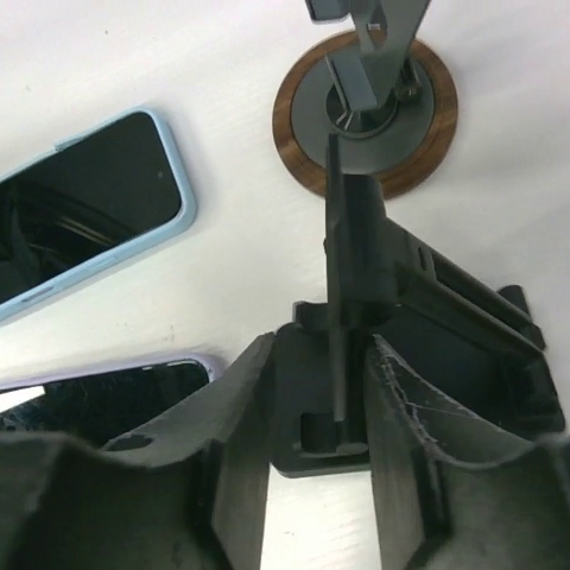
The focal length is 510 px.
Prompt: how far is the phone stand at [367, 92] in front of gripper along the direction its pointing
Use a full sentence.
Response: Counting only the direction the gripper points, the phone stand at [367, 92] is ahead of the jaw tips by 9.7 centimetres.

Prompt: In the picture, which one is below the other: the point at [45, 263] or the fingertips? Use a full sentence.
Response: In the picture, the fingertips are below the point at [45, 263].

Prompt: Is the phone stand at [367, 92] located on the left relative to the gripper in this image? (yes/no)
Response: No.

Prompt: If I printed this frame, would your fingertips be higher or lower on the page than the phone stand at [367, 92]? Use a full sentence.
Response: In the frame, the fingertips appear lower than the phone stand at [367, 92].

